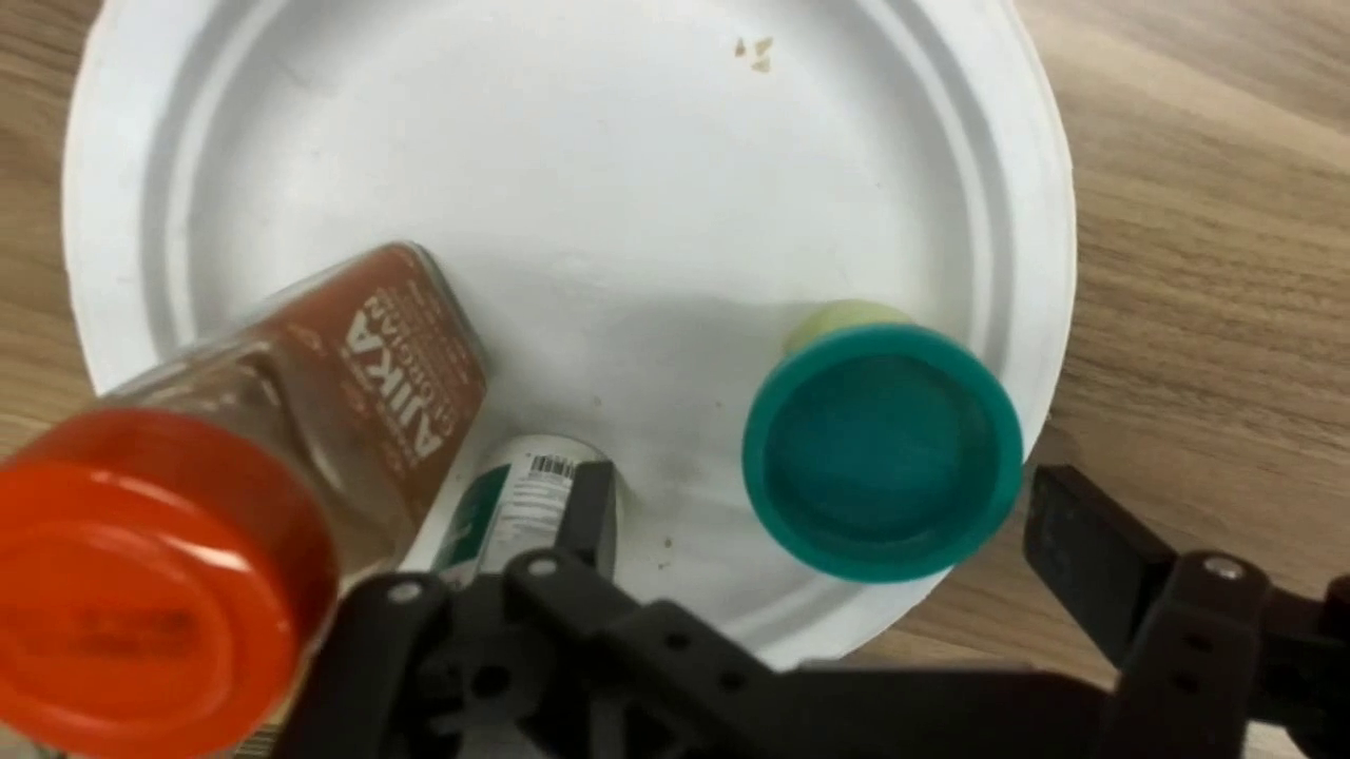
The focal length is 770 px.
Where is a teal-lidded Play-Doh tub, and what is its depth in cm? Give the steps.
Pixel: (885, 454)
Endpoints: (764, 381), (999, 527)
Apparent span = √((999 - 764)² + (527 - 381)²) = 277 px
Physical span ≈ 5.3 cm
Depth = focal length · physical span / apparent span = 770 · 5.3 / 277 = 14.7 cm
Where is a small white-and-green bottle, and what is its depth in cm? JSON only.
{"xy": [514, 506], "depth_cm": 16.0}
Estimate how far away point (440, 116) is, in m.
0.17
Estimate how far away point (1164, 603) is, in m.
0.10
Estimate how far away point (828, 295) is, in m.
0.19
